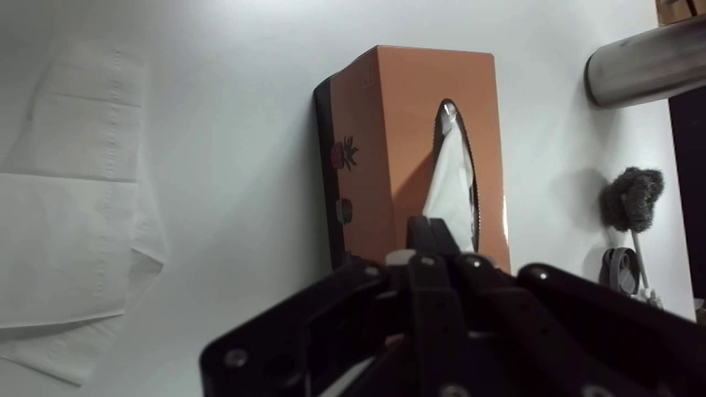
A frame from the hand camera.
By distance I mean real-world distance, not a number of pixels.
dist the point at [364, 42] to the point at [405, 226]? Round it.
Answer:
around 22 centimetres
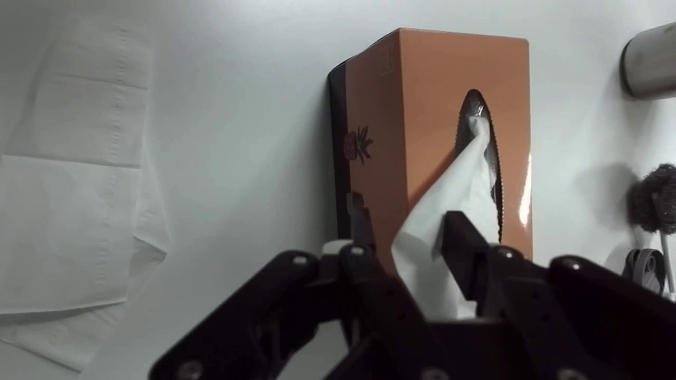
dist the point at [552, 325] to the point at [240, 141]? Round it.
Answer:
around 29 centimetres
